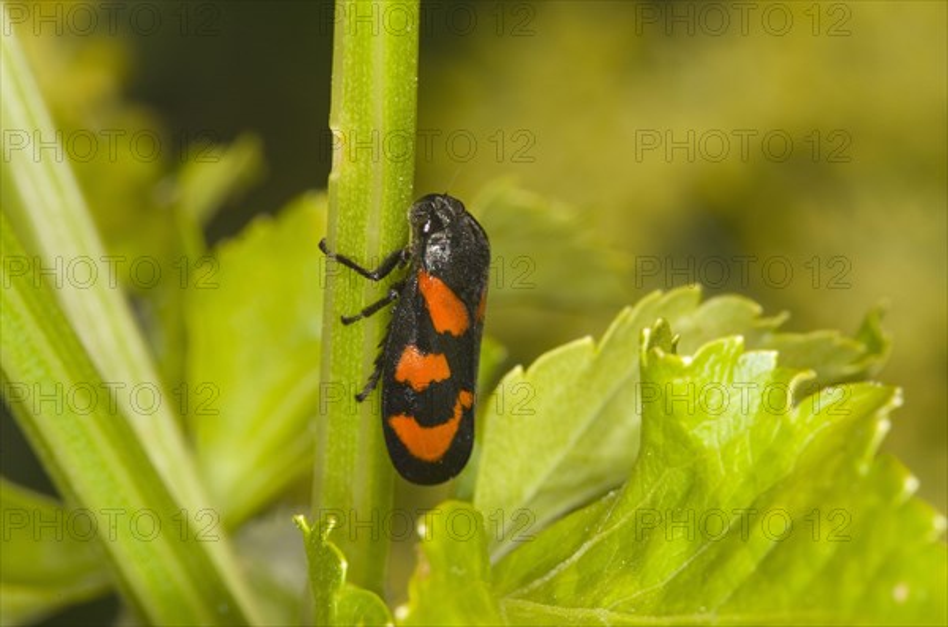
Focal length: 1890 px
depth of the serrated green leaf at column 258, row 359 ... 0.071 meters
